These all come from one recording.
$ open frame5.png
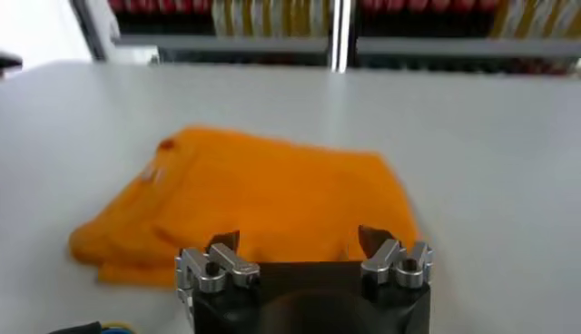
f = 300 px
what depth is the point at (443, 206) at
30.5 centimeters
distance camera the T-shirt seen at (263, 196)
31.5 centimeters
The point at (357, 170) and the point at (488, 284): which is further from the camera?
the point at (357, 170)
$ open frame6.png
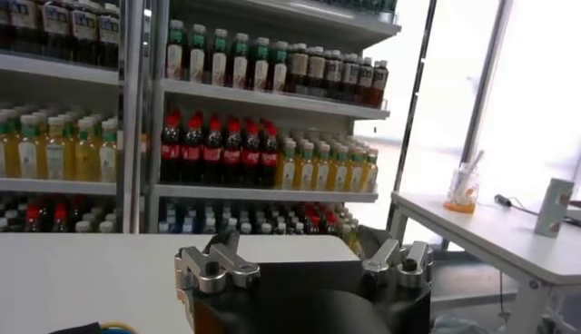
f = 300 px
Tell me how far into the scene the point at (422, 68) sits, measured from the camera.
112.3 centimeters
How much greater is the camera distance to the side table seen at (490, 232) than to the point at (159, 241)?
30.0 centimeters
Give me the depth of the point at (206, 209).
122.1 centimeters
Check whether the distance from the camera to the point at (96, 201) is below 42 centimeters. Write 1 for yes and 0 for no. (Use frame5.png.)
1
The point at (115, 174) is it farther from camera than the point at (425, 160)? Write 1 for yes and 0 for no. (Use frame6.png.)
0
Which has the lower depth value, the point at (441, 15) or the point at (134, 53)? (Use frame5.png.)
the point at (441, 15)
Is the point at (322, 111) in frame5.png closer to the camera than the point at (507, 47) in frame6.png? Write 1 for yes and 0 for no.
1
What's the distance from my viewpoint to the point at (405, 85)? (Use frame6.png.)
179.2 centimeters
